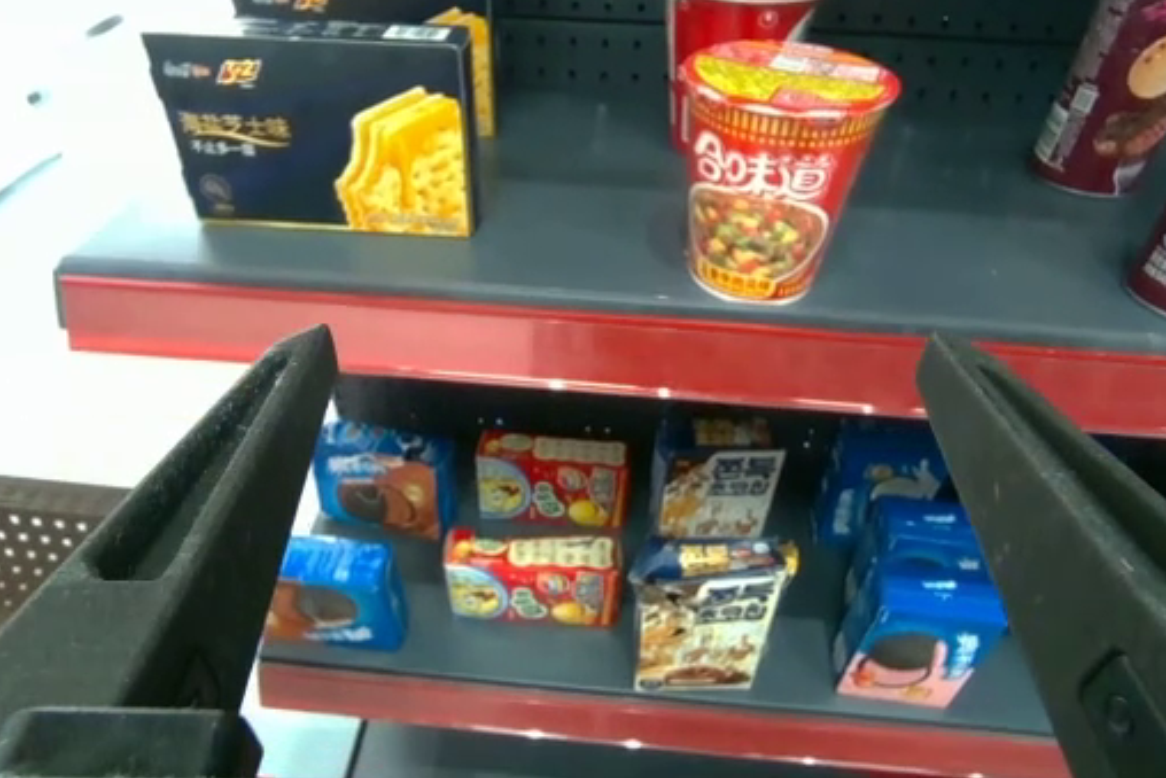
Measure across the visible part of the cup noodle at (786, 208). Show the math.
Real size ≈ 12.1 cm
Endpoints: (784, 300), (791, 41)
Size in the image = √((791 - 784)² + (300 - 41)²) = 259 px
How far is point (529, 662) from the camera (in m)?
0.633
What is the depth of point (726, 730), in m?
0.621
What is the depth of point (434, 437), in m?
0.700
